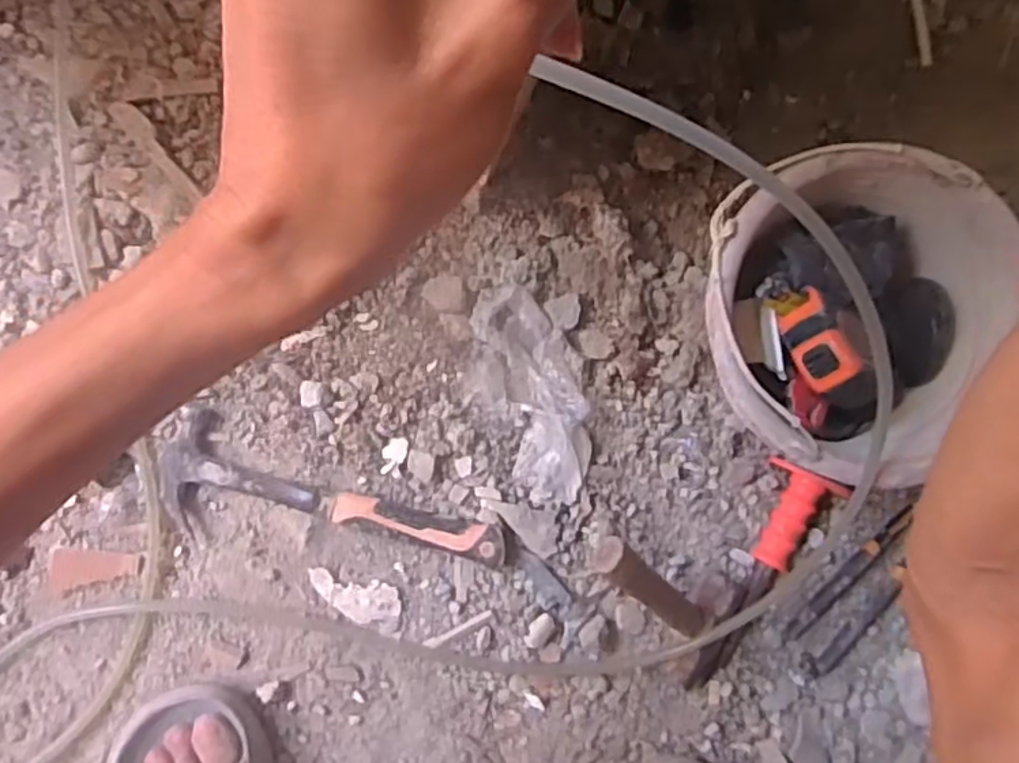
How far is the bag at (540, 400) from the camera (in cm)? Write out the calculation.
Edge pixels: (486, 292), (576, 499)
Physical size across the view ≈ 19.7 cm
Size in the image = √((576 - 486)² + (499 - 292)²) = 226 px
Focal length ≈ 770 px
Depth = focal length · physical size / size in the image = 770 · 19.7 / 226 = 67.1 cm
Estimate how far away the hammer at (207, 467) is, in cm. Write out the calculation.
Edge pixels: (173, 436), (498, 567)
Physical size across the view ≈ 29.2 cm
Size in the image = √((498 - 173)² + (567 - 436)²) = 350 px
Depth = focal length · physical size / size in the image = 770 · 29.2 / 350 = 64.2 cm
